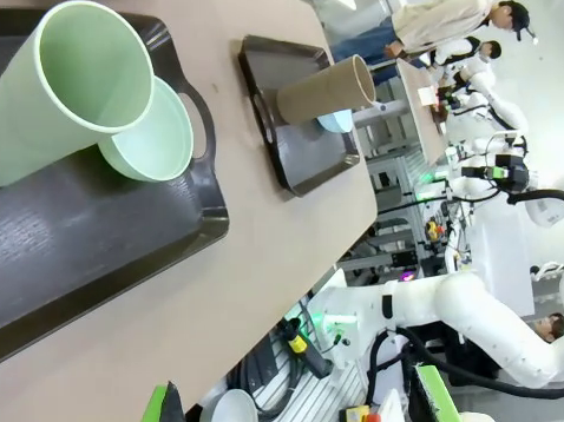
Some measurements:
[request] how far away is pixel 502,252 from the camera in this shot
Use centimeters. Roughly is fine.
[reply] 234
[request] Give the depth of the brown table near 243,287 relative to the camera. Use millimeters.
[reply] 572
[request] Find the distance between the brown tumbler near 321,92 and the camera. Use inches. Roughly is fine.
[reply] 27
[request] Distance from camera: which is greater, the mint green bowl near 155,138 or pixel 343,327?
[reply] pixel 343,327
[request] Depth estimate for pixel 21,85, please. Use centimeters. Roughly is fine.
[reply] 19
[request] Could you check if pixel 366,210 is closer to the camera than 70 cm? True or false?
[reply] False
